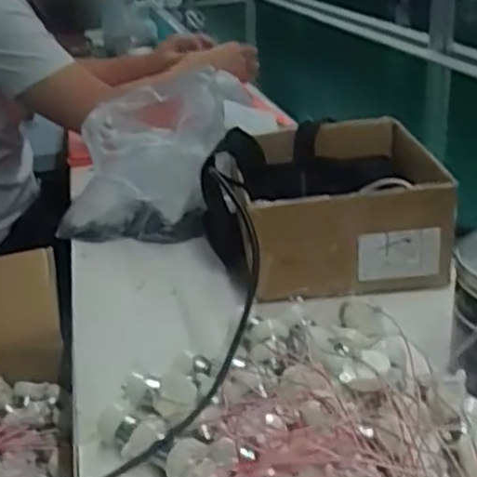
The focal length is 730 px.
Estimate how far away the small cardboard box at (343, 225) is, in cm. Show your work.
Edge pixels: (248, 209), (456, 209)
Physical span ≈ 21.5 cm
Span in pixels = 456 − 248 = 208 px
Depth = focal length × physical span / span in pixels = 730 × 21.5 / 208 = 75.5 cm
